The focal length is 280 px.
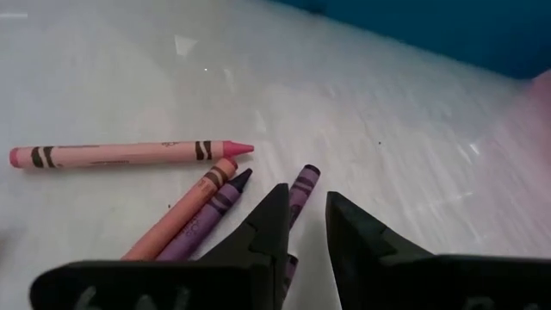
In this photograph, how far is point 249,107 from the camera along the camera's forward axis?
137mm

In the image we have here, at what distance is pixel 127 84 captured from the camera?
0.430ft

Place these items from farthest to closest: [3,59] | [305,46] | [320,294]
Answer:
[305,46], [3,59], [320,294]

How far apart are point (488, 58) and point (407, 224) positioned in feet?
0.49

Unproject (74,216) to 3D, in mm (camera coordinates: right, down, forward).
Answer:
(-71, 21, 97)

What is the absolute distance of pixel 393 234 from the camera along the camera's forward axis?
70 mm

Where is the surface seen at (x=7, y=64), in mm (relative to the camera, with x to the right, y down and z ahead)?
(-123, -41, 126)

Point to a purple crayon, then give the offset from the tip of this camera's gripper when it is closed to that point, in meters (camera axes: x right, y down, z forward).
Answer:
(301, 185), offset (-0.001, -0.006, 0.005)

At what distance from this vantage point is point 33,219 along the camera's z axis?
94 mm

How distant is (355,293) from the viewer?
3.01 inches

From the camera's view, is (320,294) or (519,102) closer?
(320,294)

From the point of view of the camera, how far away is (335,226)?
9.0cm

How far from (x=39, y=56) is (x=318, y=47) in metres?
0.15

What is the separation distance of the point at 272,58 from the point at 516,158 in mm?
146

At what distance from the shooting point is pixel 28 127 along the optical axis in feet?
0.36

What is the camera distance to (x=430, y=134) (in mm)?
150

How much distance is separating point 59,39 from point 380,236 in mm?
171

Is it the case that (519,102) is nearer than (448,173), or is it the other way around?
(448,173)

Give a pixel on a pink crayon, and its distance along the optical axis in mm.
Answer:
[129, 155], 105 mm
